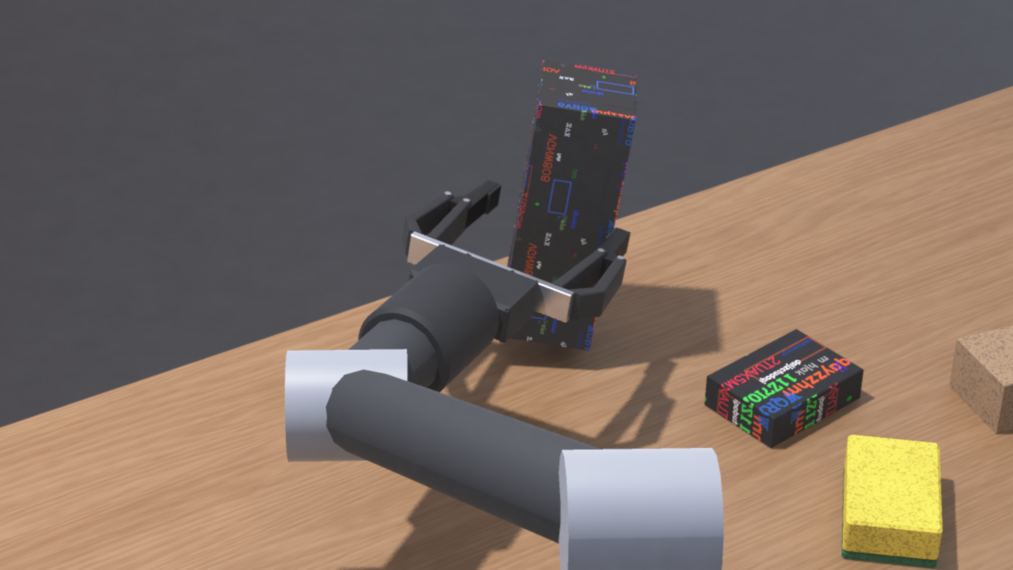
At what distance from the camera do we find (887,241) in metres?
1.816

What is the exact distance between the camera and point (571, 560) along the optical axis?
1.051 metres

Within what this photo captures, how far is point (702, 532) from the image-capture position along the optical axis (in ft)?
3.445

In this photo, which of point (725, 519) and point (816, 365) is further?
point (816, 365)

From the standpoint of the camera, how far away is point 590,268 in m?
1.544

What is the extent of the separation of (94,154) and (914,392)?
2.245m

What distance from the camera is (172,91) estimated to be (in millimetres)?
3829

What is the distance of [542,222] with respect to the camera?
5.238 feet

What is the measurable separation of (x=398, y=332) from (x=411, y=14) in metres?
2.737

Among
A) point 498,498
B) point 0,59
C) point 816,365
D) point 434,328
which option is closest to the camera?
point 498,498

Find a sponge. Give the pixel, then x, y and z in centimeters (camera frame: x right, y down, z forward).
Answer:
(892, 501), at (25.7, 14.4, 148.7)

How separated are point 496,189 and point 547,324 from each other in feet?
0.351

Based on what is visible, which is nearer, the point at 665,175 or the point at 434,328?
the point at 434,328

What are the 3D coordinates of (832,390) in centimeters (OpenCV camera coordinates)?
(23.4, 7.6, 160.5)

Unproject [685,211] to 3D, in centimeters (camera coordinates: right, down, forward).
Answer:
(14.8, -6.1, 184.9)

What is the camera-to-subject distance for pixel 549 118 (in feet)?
5.100

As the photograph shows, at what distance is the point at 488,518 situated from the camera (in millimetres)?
1515

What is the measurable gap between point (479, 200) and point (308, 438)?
1.049 feet
